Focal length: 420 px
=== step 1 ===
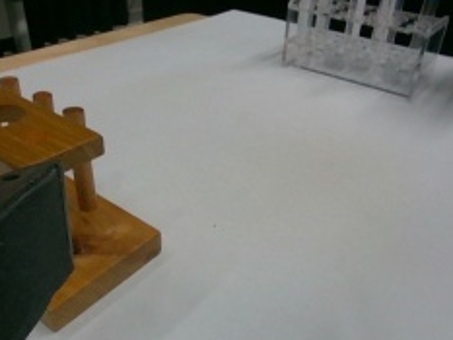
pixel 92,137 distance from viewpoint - 16.4 centimeters.
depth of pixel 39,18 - 223.2 centimeters.
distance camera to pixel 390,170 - 31.5 centimeters.
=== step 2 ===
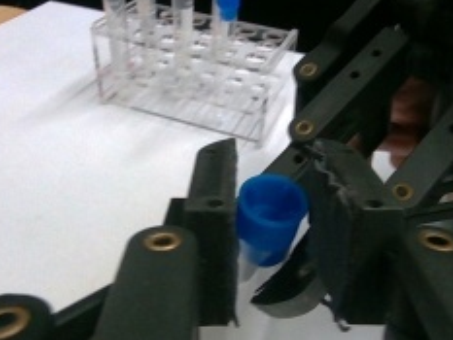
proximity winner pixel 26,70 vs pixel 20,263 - Pixel 20,263.
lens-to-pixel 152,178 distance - 31.0 centimeters.
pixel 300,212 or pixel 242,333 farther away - Pixel 242,333.
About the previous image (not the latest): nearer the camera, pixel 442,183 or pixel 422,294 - Pixel 422,294.
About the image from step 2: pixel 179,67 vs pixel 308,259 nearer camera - Pixel 308,259.
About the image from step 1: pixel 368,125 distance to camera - 37.7 centimeters.
